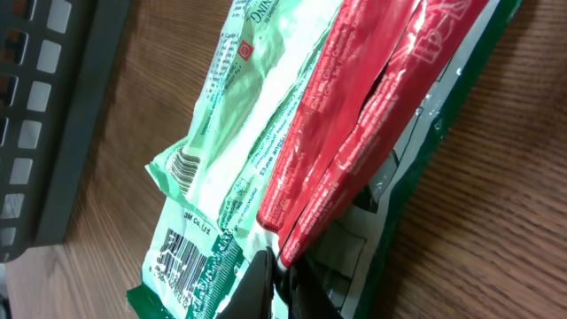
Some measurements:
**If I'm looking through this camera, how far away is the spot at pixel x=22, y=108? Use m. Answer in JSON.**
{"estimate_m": 0.25}

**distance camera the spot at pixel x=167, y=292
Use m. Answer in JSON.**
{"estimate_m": 0.16}

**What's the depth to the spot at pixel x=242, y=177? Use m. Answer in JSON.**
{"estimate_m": 0.10}

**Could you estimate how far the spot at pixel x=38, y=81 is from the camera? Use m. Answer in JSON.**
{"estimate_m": 0.25}

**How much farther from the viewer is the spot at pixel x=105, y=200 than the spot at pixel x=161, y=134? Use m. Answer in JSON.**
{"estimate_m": 0.05}

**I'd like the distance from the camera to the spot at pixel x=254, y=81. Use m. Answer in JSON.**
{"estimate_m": 0.10}

